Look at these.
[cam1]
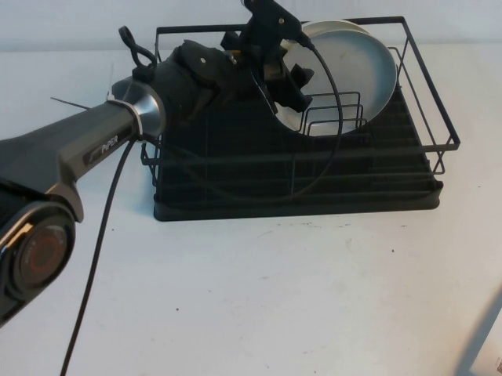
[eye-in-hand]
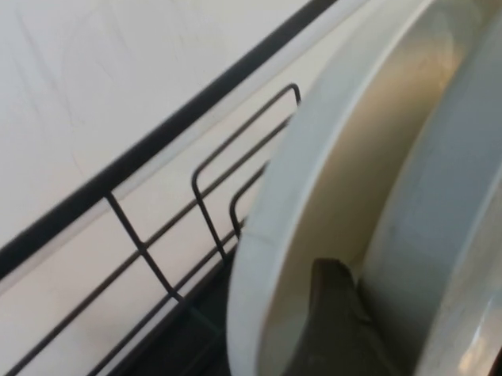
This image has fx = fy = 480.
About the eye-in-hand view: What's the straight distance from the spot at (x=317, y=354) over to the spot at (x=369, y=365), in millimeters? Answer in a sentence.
The 3D distance between the spot at (x=317, y=354) and the spot at (x=369, y=365) comes to 8 mm.
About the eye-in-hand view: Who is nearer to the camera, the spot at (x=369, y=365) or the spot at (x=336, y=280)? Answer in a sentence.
Of the spot at (x=369, y=365) and the spot at (x=336, y=280), the shallower in depth is the spot at (x=369, y=365).
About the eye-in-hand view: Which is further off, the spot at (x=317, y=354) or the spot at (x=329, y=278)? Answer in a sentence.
Between the spot at (x=317, y=354) and the spot at (x=329, y=278), the greater distance from the camera belongs to the spot at (x=329, y=278).
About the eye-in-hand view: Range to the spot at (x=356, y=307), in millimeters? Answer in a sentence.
The photo places the spot at (x=356, y=307) at a depth of 90 mm.
